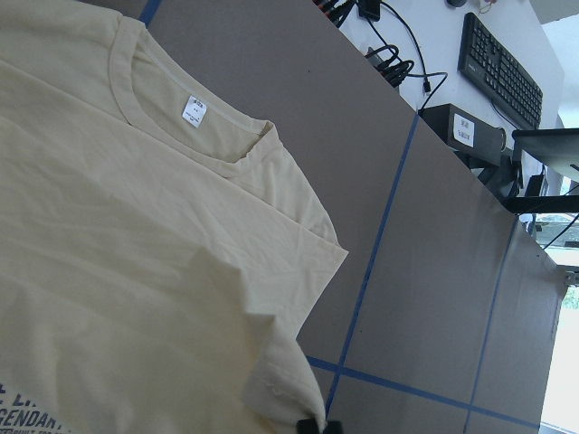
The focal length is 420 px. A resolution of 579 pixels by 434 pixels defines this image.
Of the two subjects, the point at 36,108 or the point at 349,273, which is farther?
the point at 349,273

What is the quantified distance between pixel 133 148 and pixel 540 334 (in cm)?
105.9

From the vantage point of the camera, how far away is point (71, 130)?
337mm

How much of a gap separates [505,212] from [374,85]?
47.1 cm

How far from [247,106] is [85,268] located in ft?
0.761

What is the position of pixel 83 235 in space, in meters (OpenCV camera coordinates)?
(-0.165, 0.013, 0.336)

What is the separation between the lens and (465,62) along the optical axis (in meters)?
0.929

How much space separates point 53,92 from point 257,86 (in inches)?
8.03

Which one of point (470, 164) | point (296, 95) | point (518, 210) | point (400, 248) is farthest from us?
point (518, 210)

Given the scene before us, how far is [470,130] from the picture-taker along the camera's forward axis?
0.848 metres

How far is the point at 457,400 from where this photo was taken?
0.766 metres

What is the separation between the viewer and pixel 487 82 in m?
0.993

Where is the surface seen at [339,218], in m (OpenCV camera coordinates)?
(0.065, -0.002, 0.550)

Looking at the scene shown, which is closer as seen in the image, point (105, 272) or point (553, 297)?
point (105, 272)

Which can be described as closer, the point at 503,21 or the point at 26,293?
the point at 26,293

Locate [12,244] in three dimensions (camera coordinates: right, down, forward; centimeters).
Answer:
(-20.2, 1.8, 30.6)

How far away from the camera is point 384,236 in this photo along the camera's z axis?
0.612 metres

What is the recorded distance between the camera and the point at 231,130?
17.28 inches

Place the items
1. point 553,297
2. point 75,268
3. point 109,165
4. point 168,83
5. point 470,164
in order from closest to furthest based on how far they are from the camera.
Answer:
1. point 75,268
2. point 109,165
3. point 168,83
4. point 470,164
5. point 553,297

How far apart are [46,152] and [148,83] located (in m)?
0.108

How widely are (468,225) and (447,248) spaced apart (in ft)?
0.267

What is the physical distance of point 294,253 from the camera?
0.493 m

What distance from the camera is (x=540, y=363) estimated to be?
1036 millimetres
